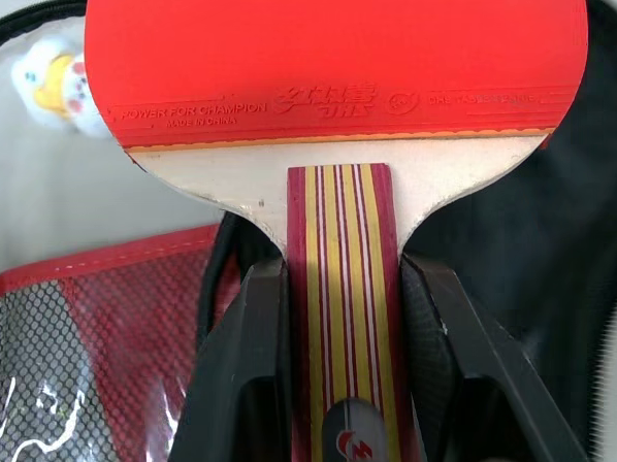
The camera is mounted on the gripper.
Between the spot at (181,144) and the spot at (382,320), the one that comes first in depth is the spot at (382,320).
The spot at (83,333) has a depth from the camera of 7.4 in.
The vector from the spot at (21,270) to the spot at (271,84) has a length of 6.8 in.
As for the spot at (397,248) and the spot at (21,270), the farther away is the spot at (21,270).
